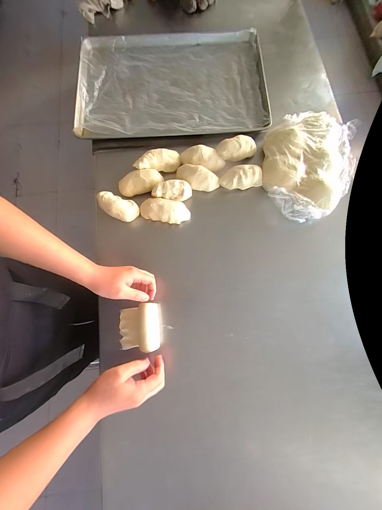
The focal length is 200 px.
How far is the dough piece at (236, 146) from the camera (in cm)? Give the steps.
Edge pixels: (218, 154), (255, 143)
Physical size ≈ 11.4 cm
Size in the image = √((255 − 218)² + (154 − 143)²) = 39 px
Depth = focal length × physical size / size in the image = 200 × 11.4 / 39 = 58.5 cm
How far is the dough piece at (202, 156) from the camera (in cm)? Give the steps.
Edge pixels: (180, 153), (225, 164)
Physical size ≈ 13.3 cm
Size in the image = √((225 − 180)² + (164 − 153)²) = 46 px
Depth = focal length × physical size / size in the image = 200 × 13.3 / 46 = 57.8 cm
